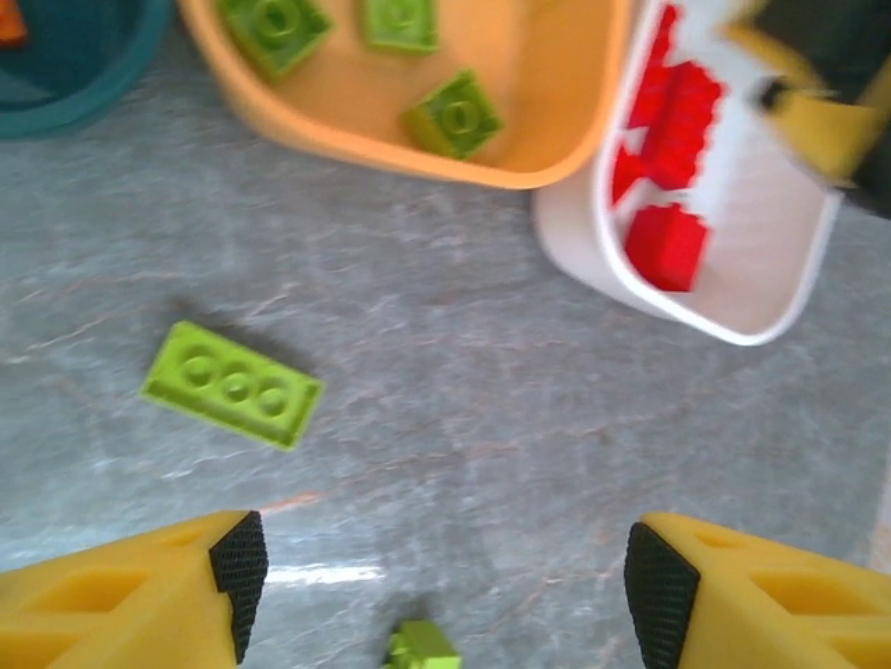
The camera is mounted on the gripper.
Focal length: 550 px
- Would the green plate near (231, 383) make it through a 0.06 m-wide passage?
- yes
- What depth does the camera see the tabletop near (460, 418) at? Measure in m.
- ~0.284 m
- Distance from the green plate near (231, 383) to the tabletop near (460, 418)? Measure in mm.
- ~116 mm
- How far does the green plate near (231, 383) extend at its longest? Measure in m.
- ~0.064 m
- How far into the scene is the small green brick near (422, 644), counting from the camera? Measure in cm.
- ~26.4 cm
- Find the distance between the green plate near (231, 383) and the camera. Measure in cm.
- ~22.1 cm
